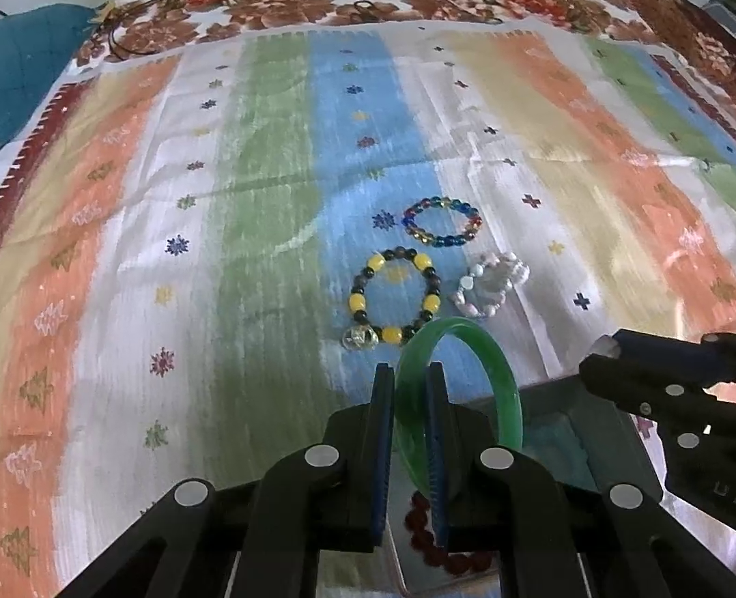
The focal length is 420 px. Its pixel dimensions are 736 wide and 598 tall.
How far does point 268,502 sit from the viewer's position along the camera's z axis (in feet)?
0.219

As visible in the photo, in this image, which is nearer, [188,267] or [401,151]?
[188,267]

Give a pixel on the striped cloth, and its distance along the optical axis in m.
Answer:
[128, 235], 0.354 m

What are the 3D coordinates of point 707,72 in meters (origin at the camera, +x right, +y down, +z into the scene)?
(0.803, -0.538, 0.646)

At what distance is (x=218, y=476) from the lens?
0.235 metres

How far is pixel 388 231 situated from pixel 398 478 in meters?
0.211

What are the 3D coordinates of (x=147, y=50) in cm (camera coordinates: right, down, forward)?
(-42.6, -45.1, 60.6)

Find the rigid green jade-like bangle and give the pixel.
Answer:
[462, 365]

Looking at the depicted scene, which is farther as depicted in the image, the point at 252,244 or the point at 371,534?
the point at 252,244

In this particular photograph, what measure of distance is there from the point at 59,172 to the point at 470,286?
20.39 inches

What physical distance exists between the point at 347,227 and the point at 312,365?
13.3 cm

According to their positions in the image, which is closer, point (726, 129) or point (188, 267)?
point (188, 267)

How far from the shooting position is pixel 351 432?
91 millimetres

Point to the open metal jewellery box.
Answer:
(592,406)

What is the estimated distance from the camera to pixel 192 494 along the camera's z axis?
67 mm

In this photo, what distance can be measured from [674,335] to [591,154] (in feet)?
0.785

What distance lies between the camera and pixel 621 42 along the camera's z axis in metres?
0.643

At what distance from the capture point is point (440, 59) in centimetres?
53.7

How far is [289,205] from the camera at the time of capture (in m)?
0.376

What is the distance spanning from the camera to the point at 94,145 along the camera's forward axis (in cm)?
44.4
